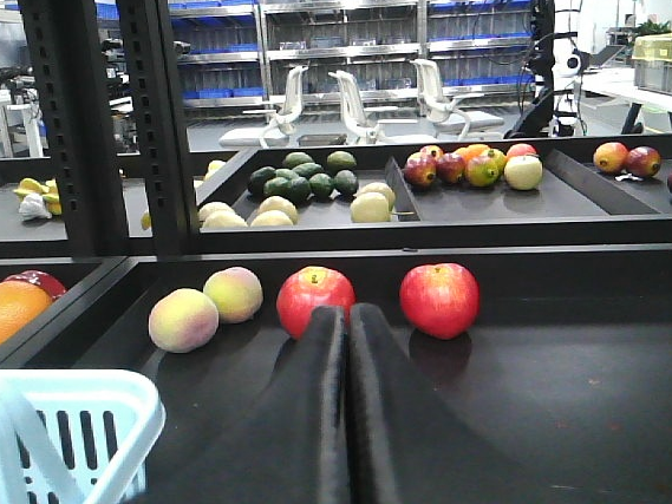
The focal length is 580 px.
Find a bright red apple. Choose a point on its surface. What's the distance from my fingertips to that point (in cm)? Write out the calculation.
Where the fingertips would meet: at (343, 348), depth ~ 12.0 cm
Bright red apple: at (315, 296), depth ~ 70.0 cm
Ahead = object depth - fingertip depth = 70.0 - 12.0 = 58.0 cm
Right of the fingertips ~ -3.3 cm
Down from the fingertips ~ 8.3 cm
Total distance = sqrt(ahead**2 + right**2 + down**2) = sqrt(58.0**2 + (-3.3)**2 + 8.3**2) = 58.7 cm
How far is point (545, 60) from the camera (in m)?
2.295
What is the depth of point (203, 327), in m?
0.717
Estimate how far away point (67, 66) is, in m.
0.840
